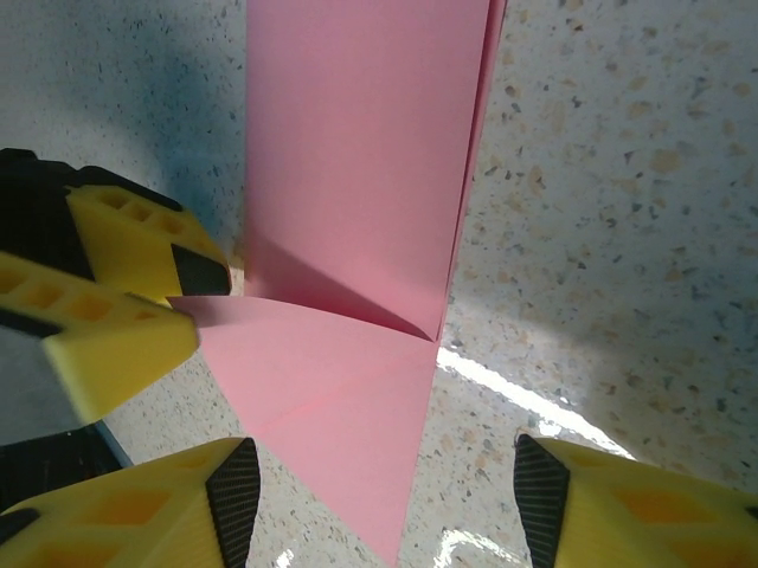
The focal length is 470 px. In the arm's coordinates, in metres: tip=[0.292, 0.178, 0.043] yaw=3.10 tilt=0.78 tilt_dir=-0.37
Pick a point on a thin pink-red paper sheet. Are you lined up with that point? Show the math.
Thin pink-red paper sheet: at (367, 89)
Going straight down, the gripper lands at: (484, 398)
Error right in the image ≈ -0.038 m
Error up in the image ≈ 0.079 m
Image right, in the arm's axes = (cos(yaw), sin(yaw)) = (cos(3.10), sin(3.10)) = (-0.999, 0.042)
Image up, in the arm's axes = (-sin(yaw), cos(yaw)) = (-0.042, -0.999)
Move = error right × image right + error up × image up = -0.038 × (-0.999, 0.042) + 0.079 × (-0.042, -0.999) = (0.035, -0.081) m
Target = tip + move = (0.292, 0.178) + (0.035, -0.081) = (0.327, 0.097) m
Length of the move = √(0.035² + (-0.081)²) = 0.088 m
Lined up (within 0.02 m)? 0.088 ≥ 0.02, so no
